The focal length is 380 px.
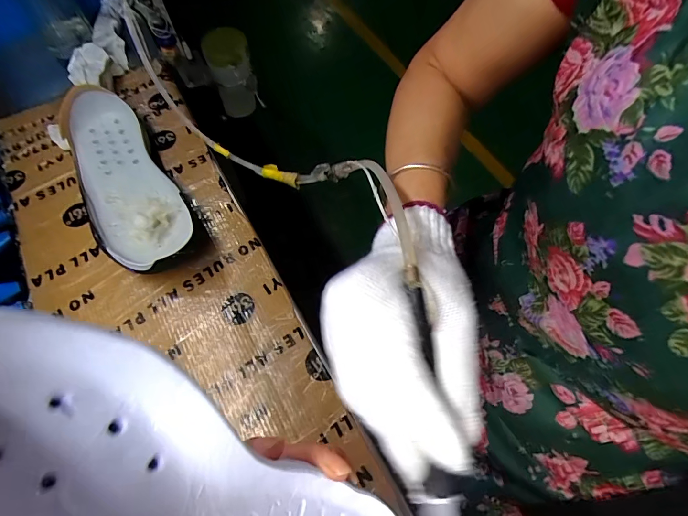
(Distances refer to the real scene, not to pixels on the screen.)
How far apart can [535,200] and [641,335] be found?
3.89 inches

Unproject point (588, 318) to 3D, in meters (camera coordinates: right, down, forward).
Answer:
(0.139, 0.035, 0.216)

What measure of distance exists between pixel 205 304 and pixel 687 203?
37.5 centimetres

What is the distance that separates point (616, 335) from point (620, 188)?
7.8cm

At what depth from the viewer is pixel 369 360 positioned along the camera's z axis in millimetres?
179

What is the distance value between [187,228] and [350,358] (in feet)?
0.883

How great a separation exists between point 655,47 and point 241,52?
62.5 cm

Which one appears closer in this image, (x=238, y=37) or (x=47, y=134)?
(x=47, y=134)

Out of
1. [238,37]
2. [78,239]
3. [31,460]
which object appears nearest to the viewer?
[31,460]

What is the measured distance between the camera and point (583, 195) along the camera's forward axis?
0.197 m

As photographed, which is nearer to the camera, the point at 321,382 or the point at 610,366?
the point at 610,366

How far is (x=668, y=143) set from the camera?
6.32 inches

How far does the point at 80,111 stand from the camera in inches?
17.88

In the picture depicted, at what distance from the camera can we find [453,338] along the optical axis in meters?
0.194

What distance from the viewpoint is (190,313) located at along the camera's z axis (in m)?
0.387

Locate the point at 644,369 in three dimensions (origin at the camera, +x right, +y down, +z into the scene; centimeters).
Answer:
(15.4, 5.7, 19.5)

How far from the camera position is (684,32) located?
0.505ft

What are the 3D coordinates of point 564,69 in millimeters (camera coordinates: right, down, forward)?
(127, -108, 220)

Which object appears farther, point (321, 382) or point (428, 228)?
point (321, 382)

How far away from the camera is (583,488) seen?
0.316 m

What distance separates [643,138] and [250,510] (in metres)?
0.236

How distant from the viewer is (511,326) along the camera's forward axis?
12.81 inches

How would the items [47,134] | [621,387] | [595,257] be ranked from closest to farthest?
[595,257] < [621,387] < [47,134]
